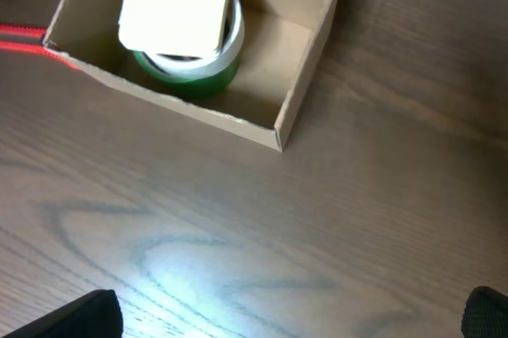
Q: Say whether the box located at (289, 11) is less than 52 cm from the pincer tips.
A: Yes
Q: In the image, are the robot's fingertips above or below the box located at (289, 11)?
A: Below
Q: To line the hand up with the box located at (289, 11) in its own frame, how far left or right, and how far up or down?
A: 0.3 cm left / 7.9 cm up
